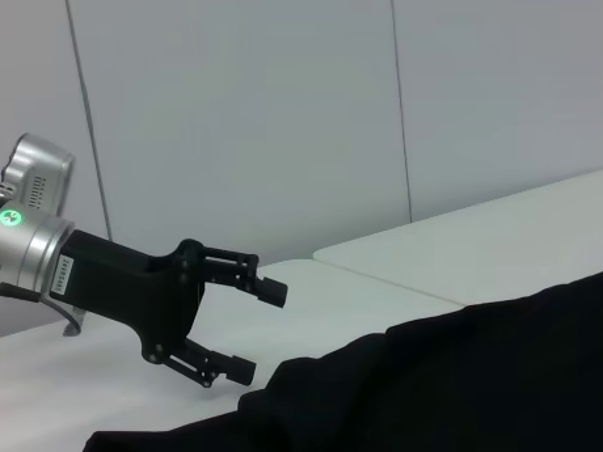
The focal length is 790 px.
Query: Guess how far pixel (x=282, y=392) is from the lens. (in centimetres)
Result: It's about 54.2 cm away.
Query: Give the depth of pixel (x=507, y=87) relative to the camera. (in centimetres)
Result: 106.9 cm or so.
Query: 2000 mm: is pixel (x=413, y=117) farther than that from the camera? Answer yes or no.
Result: No
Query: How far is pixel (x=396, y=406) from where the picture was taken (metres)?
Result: 0.519 m, roughly.
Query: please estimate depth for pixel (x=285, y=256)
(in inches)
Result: Roughly 38.1 in from the viewpoint.
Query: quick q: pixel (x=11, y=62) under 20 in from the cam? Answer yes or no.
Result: No
